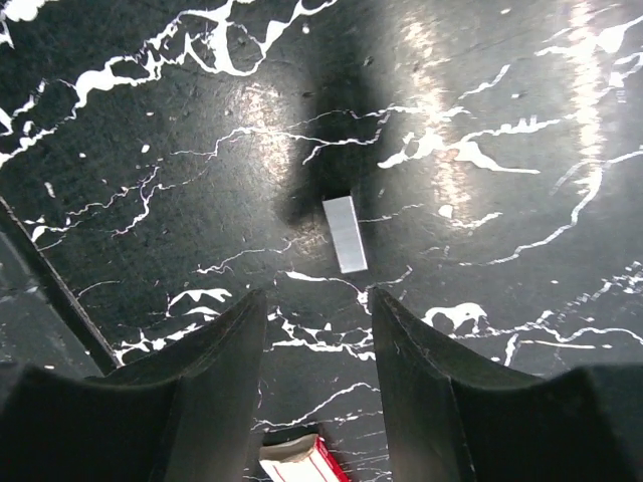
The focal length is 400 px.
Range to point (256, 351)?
Estimated at 127 mm.

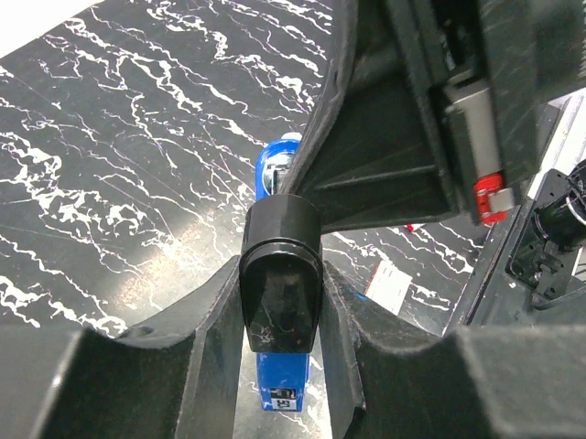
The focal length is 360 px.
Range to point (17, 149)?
Estimated at 447 mm.

